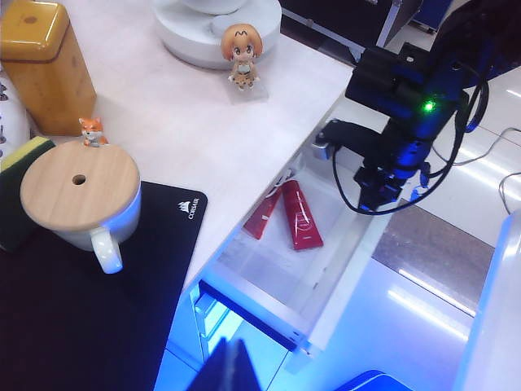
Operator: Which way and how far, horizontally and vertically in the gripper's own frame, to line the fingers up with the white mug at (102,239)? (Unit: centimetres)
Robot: Move 14 centimetres to the left and 12 centimetres down.
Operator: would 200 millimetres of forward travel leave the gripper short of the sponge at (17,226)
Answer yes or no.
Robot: Yes.
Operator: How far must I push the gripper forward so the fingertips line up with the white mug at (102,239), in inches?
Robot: Close to 8 inches.
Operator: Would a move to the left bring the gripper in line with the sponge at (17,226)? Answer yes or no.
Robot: Yes.
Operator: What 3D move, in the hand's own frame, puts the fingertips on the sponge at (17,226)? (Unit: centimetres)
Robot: In the tool frame, the offset from the fingertips to the sponge at (17,226) is 25 centimetres to the left, 13 centimetres down and 25 centimetres forward.
